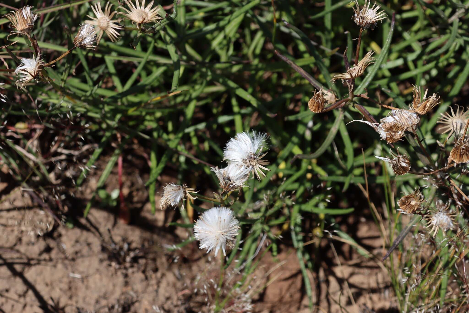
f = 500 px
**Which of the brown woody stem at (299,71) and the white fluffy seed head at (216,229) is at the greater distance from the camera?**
The brown woody stem.

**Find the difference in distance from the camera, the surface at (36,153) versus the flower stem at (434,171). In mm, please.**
~97 millimetres.

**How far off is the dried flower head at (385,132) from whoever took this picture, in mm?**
~190 millimetres.

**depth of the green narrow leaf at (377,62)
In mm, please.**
~228 millimetres.

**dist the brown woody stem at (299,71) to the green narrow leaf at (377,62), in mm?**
~37 millimetres.

